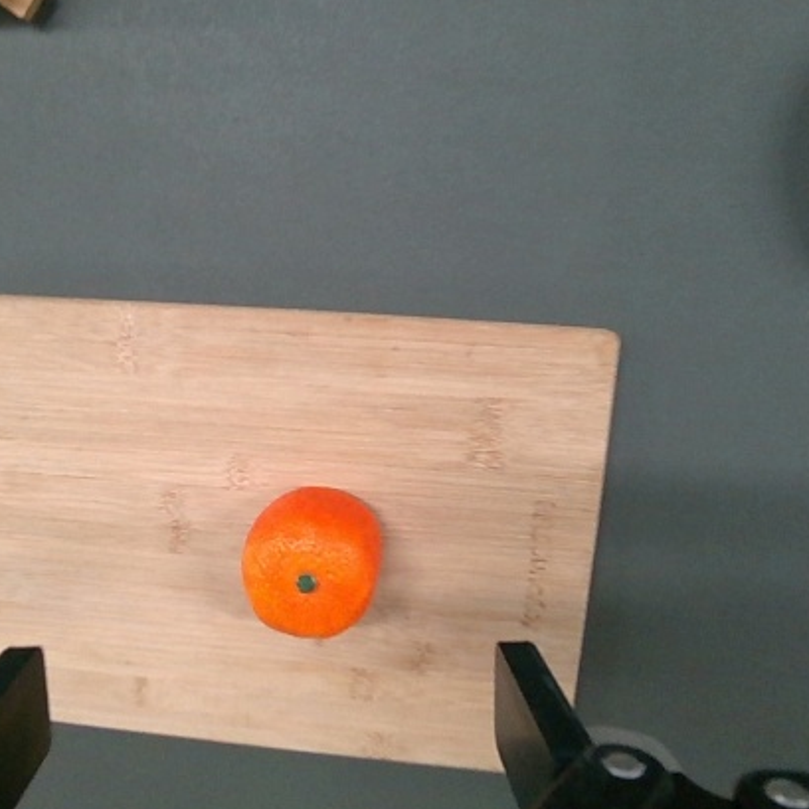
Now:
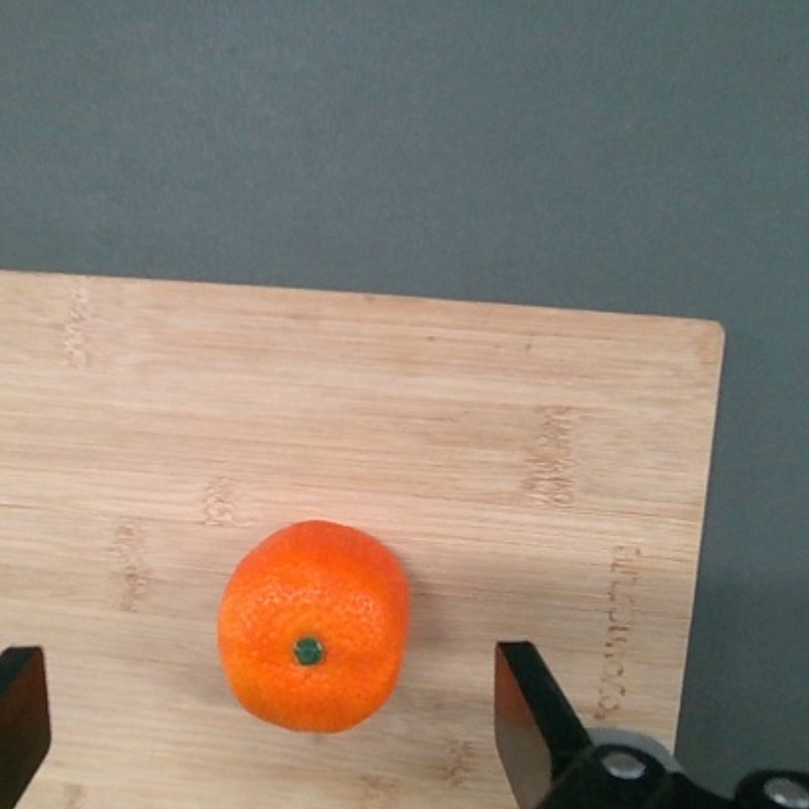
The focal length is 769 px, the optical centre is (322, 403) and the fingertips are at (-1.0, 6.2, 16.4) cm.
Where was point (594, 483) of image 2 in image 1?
[519, 455]
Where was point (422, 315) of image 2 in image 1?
[388, 331]
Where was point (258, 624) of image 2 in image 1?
[270, 565]
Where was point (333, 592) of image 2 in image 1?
[322, 542]
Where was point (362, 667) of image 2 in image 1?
[344, 594]
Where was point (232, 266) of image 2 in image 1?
[242, 291]
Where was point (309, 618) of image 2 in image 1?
[305, 560]
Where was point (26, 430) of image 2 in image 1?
[92, 421]
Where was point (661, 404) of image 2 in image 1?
[570, 396]
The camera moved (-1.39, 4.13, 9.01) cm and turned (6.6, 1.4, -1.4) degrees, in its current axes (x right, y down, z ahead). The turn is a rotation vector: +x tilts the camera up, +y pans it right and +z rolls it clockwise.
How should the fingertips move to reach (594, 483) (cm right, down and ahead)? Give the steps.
Match in image 1: (519, 455)
Lens distortion: small
Corrected for the turn = (519, 455) rotated by (-6.6, -1.4, 1.4) degrees = (499, 549)
Disparity in x = 499 - 594 = -95 px
Pixels from centre = 499 - 322 = 177 px
Depth = (focal length × move right - pixels from centre × move ahead) / disparity = (769 × (-1.39) - 177 × 9.01) / (-95) = (-1068.91 - 1594.77) / (-95) = -2663.68 / (-95) = 28.0 cm
Right of the camera = (x - centre x) × depth / focal length = (594 - 322) × 28.0 / 769 = 9.9 cm
Down from the camera = (y - centre y) × depth / focal length = (483 - 403) × 28.0 / 769 = 2.9 cm
From the fingertips = (right, down, depth) - fingertips = (9.9, 2.9, 28.0) - (-1.0, 6.2, 16.4) = (10.9, -3.3, 11.6) cm
Between the fingers? no
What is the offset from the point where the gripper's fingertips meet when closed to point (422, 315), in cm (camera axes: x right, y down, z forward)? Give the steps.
Match in image 1: (388, 331)
Lens distortion: small
Corrected for the turn = (388, 331) rotated by (-6.6, -1.4, 1.4) degrees = (370, 421)
Disparity in y = 421 - 315 = 106 px
Pixels from centre = 421 - 403 = 18 px
Depth = (focal length × move down - pixels from centre × move ahead) / disparity = (769 × 4.13 - 18 × 9.01) / 106 = (3175.97 - 162.18) / 106 = 3013.79 / 106 = 28.4 cm
Right of the camera = (x - centre x) × depth / focal length = (422 - 322) × 28.4 / 769 = 3.7 cm
Down from the camera = (y - centre y) × depth / focal length = (315 - 403) × 28.4 / 769 = -3.2 cm
From the fingertips = (right, down, depth) - fingertips = (3.7, -3.2, 28.4) - (-1.0, 6.2, 16.4) = (4.7, -9.4, 12.0) cm
Between the fingers? no
